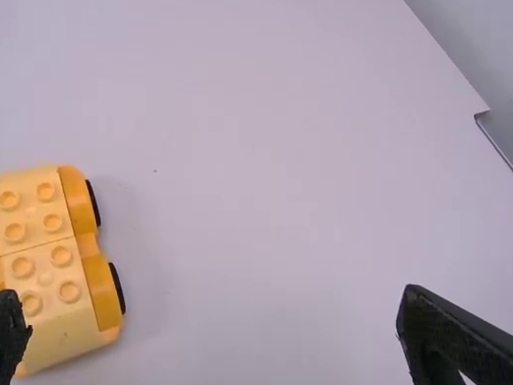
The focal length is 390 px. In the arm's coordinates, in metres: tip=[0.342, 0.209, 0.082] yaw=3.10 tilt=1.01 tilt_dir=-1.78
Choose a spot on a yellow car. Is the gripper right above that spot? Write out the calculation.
Yellow car: pixel (45, 267)
Where the gripper would land: (154, 354)
Gap right in the image ≈ -0.053 m
Gap up in the image ≈ 0.030 m
Image right, in the arm's axes = (cos(yaw), sin(yaw)) = (cos(3.10), sin(3.10)) = (-0.999, 0.042)
Image up, in the arm's axes = (-sin(yaw), cos(yaw)) = (-0.042, -0.999)
Move = gap right · image right + gap up · image up = -0.053 · (-0.999, 0.042) + 0.030 · (-0.042, -0.999) = (0.052, -0.032) m
Goal = tip + move = (0.342, 0.209) + (0.052, -0.032) = (0.394, 0.177) m
Length of the move = √(0.052² + (-0.032)²) = 0.061 m
Lined up (within 0.02 m)? 0.061 ≥ 0.02, so no
